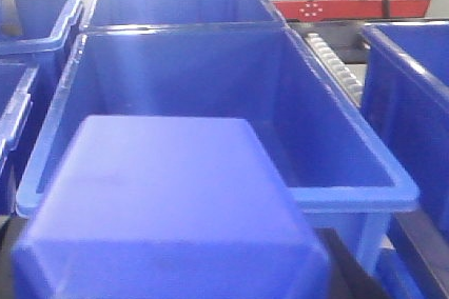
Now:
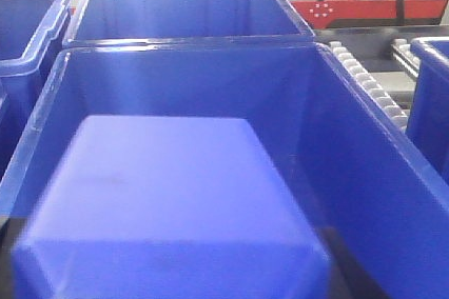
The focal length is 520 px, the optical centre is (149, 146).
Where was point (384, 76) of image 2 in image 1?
[359, 67]
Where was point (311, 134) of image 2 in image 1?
[282, 102]
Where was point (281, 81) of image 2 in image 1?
[258, 59]
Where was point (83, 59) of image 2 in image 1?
[97, 41]
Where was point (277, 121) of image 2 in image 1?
[255, 93]
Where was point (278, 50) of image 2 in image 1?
[255, 33]
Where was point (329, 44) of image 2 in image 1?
[306, 34]
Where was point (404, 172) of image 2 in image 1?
[339, 116]
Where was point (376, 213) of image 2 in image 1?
[323, 151]
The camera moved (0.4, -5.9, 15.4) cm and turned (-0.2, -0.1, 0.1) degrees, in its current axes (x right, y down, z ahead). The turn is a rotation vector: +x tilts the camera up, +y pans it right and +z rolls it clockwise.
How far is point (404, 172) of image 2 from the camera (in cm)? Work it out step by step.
Match in image 1: (339, 116)
Lens distortion: small
Corrected for the turn = (339, 116) rotated by (0.2, 0.1, -0.1) degrees = (340, 114)
Disparity in x = 340 - 404 = -64 px
Pixels from centre = 340 - 149 = 191 px
Depth = (focal length * move right - pixels from centre * move ahead) / disparity = (520 * 0.4 - 191 * 15.4) / (-64) = (208 - 2941.4) / (-64) = -2733.4 / (-64) = 42.7 cm
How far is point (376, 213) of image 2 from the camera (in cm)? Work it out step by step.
Match in image 1: (323, 151)
Lens distortion: small
Corrected for the turn = (323, 151) rotated by (0.2, 0.1, -0.1) degrees = (324, 149)
Disparity in y = 149 - 213 = -64 px
Pixels from centre = 149 - 146 = 3 px
Depth = (focal length * move down - pixels from centre * move ahead) / disparity = (520 * (-5.9) - 3 * 15.4) / (-64) = (-3068 - 46.2) / (-64) = -3114.2 / (-64) = 48.7 cm
